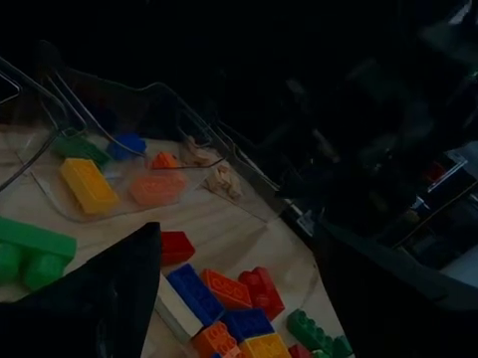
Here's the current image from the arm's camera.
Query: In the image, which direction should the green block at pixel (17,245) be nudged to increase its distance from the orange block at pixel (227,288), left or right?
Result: left
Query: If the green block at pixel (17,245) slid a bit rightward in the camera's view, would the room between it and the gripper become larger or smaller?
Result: smaller
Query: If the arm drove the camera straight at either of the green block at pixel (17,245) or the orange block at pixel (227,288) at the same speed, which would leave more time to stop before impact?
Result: the orange block
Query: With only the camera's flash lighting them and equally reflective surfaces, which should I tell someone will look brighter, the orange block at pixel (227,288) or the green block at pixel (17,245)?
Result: the green block
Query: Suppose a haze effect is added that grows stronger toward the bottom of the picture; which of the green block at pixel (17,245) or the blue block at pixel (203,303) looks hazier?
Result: the blue block
